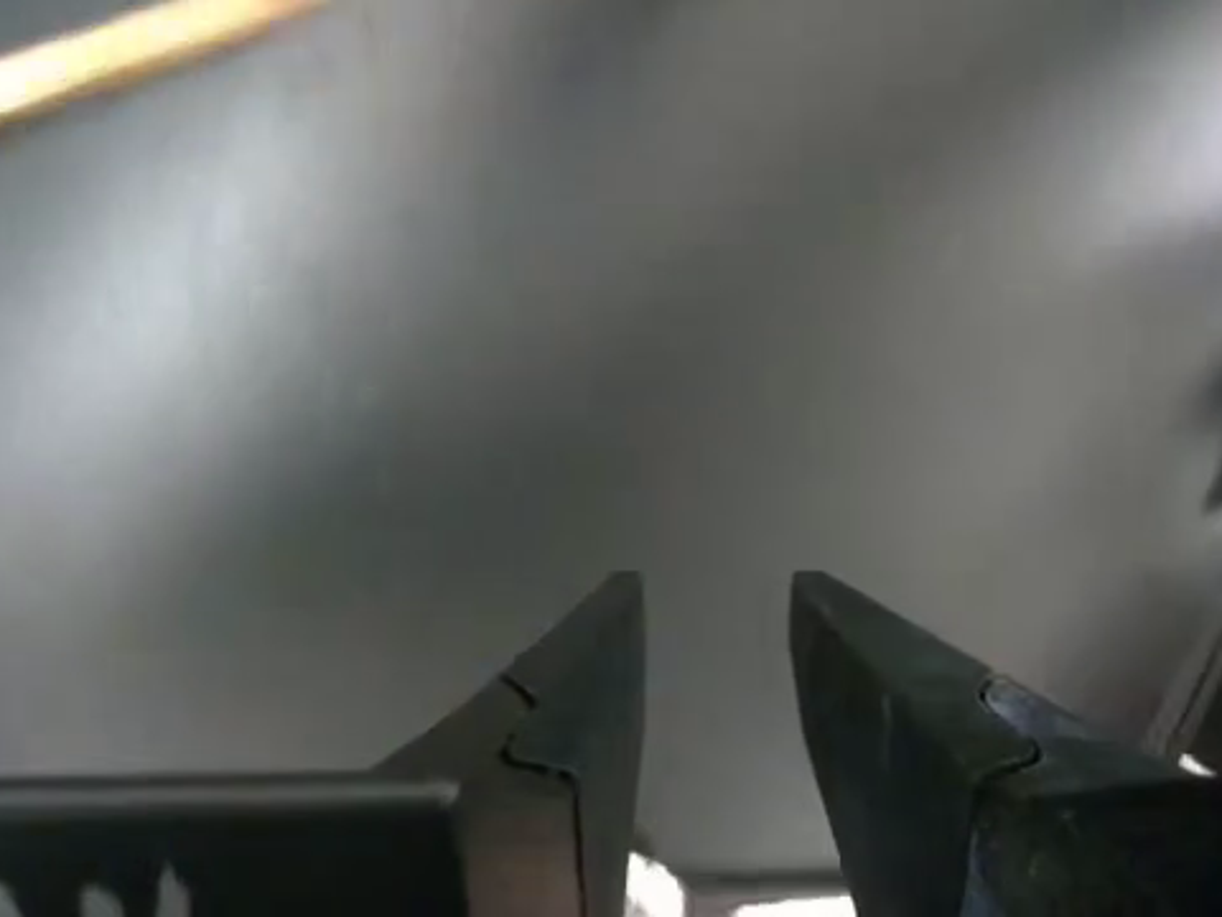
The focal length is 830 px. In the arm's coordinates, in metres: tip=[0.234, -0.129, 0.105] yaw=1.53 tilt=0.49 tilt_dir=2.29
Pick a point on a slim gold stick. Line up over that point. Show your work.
Slim gold stick: at (154, 39)
Where the gripper would land: (529, 535)
Offset right in the picture ≈ -0.084 m
Offset up in the picture ≈ 0.113 m
Picture right, in the arm's axes = (cos(yaw), sin(yaw)) = (cos(1.53), sin(1.53)) = (0.041, 0.999)
Picture up, in the arm's axes = (-sin(yaw), cos(yaw)) = (-0.999, 0.041)
Move = offset right × picture right + offset up × picture up = -0.084 × (0.041, 0.999) + 0.113 × (-0.999, 0.041) = (-0.116, -0.079) m
New position = tip + move = (0.234, -0.129) + (-0.116, -0.079) = (0.118, -0.208) m
Length of the move = √((-0.116)² + (-0.079)²) = 0.140 m
Lined up already (within 0.02 m)? 0.140 ≥ 0.02, so no
